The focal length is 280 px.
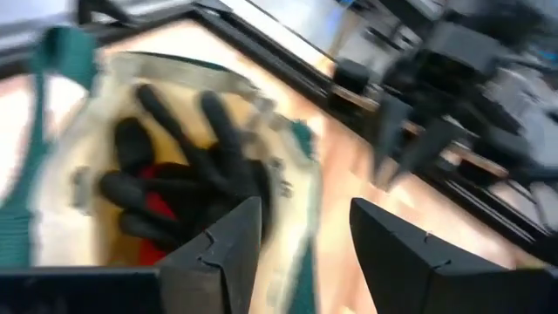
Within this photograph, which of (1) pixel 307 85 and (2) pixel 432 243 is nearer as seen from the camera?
(2) pixel 432 243

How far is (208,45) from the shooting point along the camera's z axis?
452 millimetres

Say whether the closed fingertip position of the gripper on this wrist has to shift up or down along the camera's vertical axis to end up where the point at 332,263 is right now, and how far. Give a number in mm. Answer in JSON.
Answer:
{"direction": "down", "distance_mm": 96}

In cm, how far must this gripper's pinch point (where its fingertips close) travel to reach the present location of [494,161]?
21.8

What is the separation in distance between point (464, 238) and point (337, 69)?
34.7 centimetres

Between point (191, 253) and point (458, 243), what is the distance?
465 millimetres

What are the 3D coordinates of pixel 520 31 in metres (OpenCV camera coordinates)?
(0.199, -0.106, 0.232)

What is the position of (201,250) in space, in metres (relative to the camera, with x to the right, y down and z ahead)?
(-0.018, 0.021, 0.065)

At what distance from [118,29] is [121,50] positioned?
3.0 centimetres

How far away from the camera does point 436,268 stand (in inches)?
2.29

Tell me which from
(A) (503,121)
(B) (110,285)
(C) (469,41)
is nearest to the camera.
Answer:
(B) (110,285)

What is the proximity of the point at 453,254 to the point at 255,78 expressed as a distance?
1.390ft

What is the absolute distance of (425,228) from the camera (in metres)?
0.408

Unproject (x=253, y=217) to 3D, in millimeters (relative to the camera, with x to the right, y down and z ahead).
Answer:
(-9, 18, 87)

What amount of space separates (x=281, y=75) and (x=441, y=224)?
349 mm

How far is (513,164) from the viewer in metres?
0.230

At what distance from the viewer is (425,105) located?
0.837ft

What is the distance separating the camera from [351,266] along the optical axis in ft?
1.042

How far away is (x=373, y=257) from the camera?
85mm

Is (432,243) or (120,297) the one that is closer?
(120,297)

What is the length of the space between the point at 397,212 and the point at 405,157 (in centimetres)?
19.4

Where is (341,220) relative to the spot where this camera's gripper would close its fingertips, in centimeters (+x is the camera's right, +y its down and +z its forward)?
(6.4, 5.7, 24.3)

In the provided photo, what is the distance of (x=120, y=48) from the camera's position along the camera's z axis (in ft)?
1.199

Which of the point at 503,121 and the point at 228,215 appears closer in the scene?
the point at 228,215

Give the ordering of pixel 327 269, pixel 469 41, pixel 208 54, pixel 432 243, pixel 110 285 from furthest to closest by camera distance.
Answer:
pixel 208 54, pixel 327 269, pixel 469 41, pixel 432 243, pixel 110 285

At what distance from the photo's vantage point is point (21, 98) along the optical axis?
0.890ft

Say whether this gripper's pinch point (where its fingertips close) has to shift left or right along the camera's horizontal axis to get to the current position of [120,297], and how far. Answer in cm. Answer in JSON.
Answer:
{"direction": "left", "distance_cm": 3.1}
